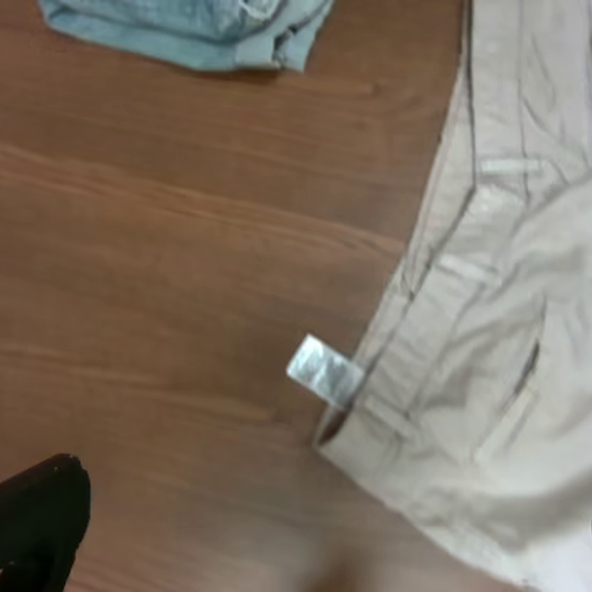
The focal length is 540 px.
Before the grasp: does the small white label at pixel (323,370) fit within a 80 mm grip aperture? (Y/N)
Y
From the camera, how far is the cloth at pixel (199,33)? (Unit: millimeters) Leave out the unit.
432
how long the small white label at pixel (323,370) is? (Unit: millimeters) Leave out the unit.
57
